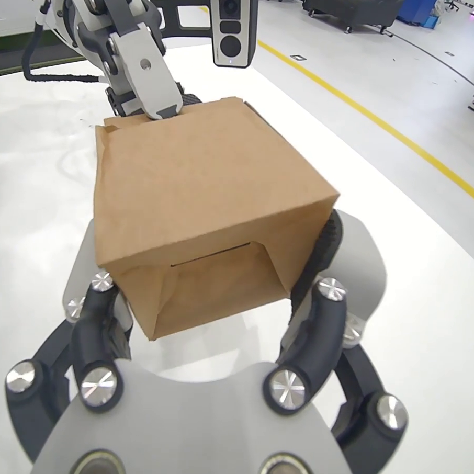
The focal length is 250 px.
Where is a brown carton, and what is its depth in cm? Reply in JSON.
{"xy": [212, 215], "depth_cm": 8.0}
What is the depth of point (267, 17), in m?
3.07
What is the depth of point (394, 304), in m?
0.23
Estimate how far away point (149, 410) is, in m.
0.05
